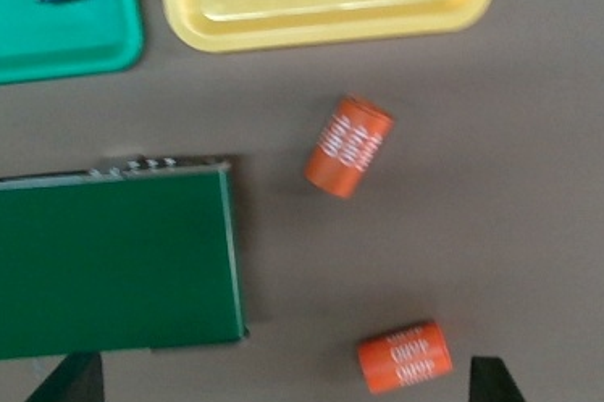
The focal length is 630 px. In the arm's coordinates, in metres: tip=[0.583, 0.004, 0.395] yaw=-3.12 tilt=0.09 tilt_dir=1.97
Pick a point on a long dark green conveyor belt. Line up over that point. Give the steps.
Long dark green conveyor belt: pixel (23, 272)
Spot straight below the gripper: (301, 121)
Error right in the picture ≈ -0.227 m
Error up in the picture ≈ -0.108 m
Picture right, in the arm's axes = (cos(yaw), sin(yaw)) = (cos(-3.12), sin(-3.12)) = (-1.000, -0.022)
Picture up, in the arm's axes = (-sin(yaw), cos(yaw)) = (0.022, -1.000)
Move = error right × picture right + error up × picture up = -0.227 × (-1.000, -0.022) + (-0.108) × (0.022, -1.000) = (0.225, 0.113) m
Goal = tip + move = (0.583, 0.004) + (0.225, 0.113) = (0.808, 0.117) m
Distance to move = √(0.225² + 0.113²) = 0.252 m
Lined up already (within 0.02 m)? 0.252 ≥ 0.02, so no
